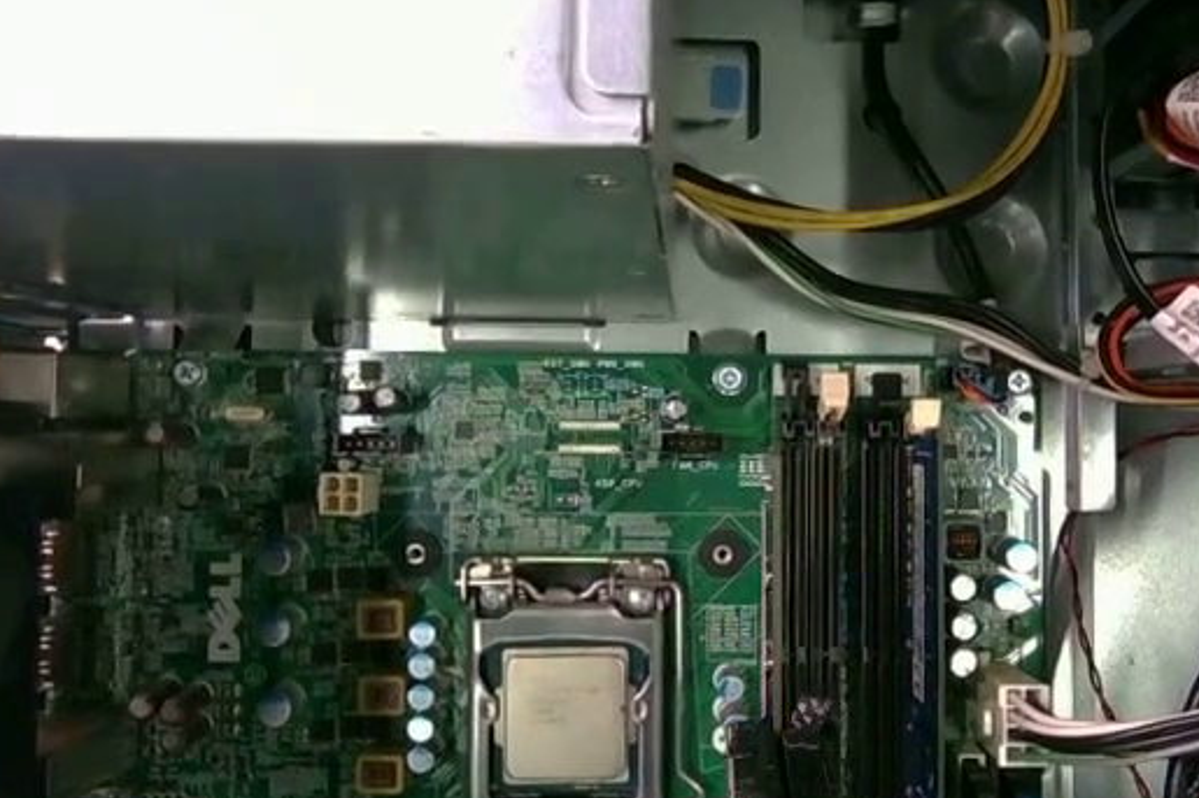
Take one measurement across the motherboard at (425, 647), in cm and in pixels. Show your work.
True span ≈ 23.2 cm
Endpoints: (91, 647), (1041, 647)
Span in pixels = 1041 − 91 = 950 px
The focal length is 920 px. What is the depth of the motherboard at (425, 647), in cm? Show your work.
Depth = focal length × true span / span in pixels = 920 × 23.2 / 950 = 22.5 cm
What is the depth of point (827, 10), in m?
0.245
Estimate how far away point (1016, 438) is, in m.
0.231
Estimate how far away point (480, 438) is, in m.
0.227
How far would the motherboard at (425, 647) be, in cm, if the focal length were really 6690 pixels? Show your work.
Depth = focal length × true span / span in pixels = 6690 × 23.2 / 950 = 163.4 cm
